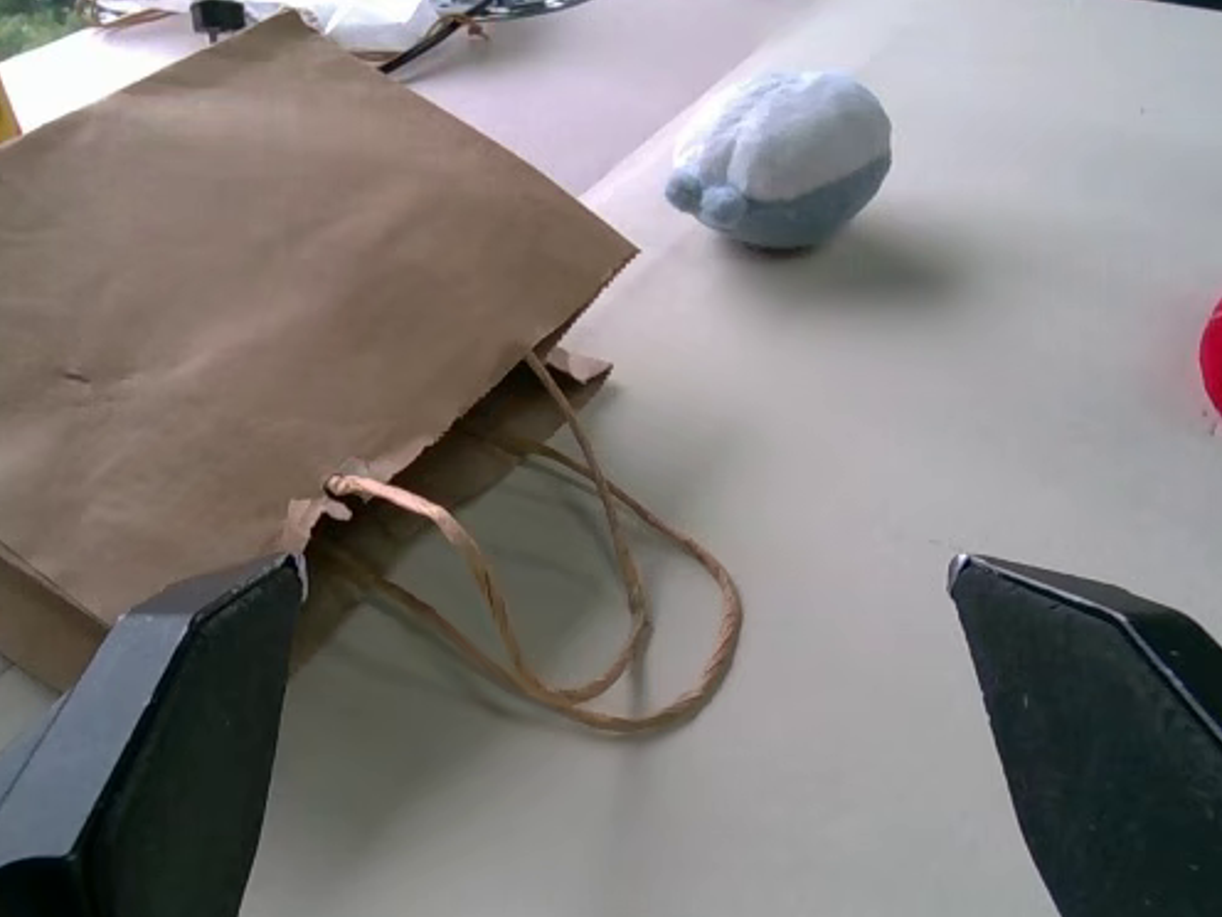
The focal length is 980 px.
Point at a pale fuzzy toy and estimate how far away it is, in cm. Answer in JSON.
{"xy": [782, 158], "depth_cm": 35.9}
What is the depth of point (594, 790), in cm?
25.0
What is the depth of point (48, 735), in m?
0.068
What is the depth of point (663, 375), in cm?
36.2
